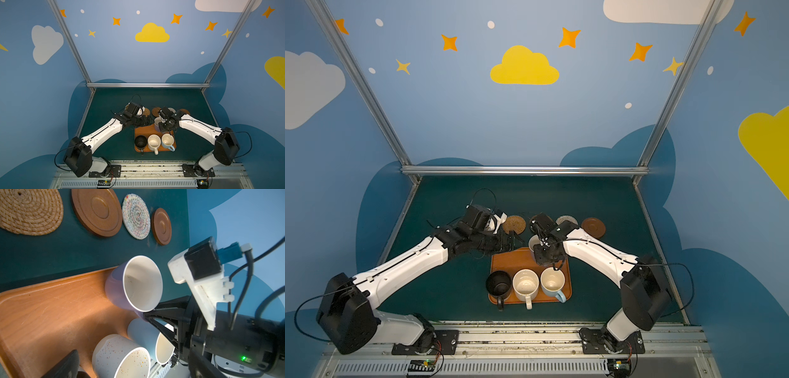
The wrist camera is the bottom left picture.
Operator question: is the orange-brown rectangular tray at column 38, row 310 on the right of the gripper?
No
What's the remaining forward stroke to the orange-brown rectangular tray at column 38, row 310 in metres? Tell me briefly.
Roughly 0.080 meters.
